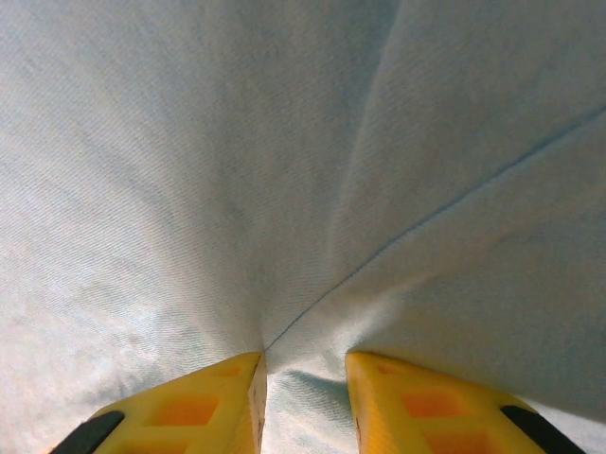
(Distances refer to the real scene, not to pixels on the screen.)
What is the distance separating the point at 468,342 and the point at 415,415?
1.8cm

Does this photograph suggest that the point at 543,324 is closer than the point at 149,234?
Yes

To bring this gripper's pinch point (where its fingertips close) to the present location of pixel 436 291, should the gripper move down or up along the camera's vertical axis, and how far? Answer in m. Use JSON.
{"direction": "up", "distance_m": 0.024}

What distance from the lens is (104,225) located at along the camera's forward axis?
0.292 ft

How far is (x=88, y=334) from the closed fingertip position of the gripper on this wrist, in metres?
0.083

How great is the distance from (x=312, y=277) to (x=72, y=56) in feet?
0.194

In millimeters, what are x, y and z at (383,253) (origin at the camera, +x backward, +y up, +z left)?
(-66, -5, -14)

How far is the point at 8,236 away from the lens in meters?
0.106

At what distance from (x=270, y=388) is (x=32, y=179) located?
8.0 centimetres

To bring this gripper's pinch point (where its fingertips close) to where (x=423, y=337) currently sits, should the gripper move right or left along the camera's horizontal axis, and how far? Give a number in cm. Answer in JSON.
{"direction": "right", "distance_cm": 2.2}

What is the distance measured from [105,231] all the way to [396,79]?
0.077m

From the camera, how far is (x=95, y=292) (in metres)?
0.109

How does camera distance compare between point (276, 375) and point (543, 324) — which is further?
point (276, 375)

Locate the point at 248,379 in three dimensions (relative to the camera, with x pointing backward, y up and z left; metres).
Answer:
(-0.074, -0.031, 0.012)

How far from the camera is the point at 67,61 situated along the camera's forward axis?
6.5 centimetres

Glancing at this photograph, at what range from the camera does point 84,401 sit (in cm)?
16.9

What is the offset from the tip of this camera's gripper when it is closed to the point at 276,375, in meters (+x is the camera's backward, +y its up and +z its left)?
(-0.005, -0.004, 0.009)

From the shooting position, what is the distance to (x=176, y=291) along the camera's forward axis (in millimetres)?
92

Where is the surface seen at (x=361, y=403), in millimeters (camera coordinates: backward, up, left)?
(-83, -40, -13)

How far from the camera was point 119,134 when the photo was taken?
0.071 m

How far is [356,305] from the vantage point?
7.5 centimetres

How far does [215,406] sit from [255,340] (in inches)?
0.94

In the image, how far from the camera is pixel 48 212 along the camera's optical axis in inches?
3.66

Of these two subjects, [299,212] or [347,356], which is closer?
[299,212]
